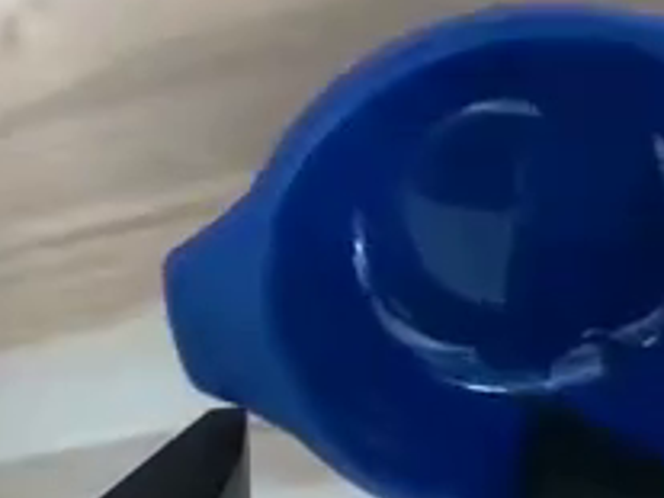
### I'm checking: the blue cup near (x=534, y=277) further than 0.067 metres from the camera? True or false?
True.

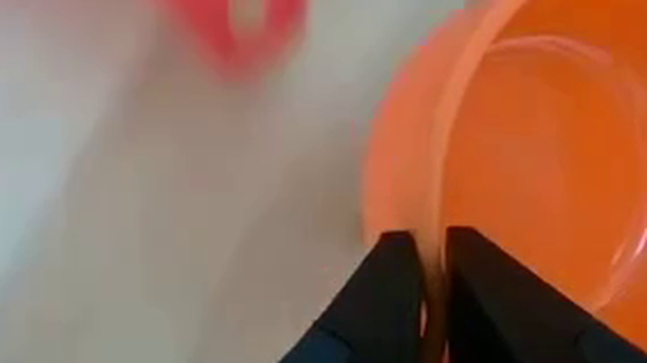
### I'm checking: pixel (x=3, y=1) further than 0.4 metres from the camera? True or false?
False.

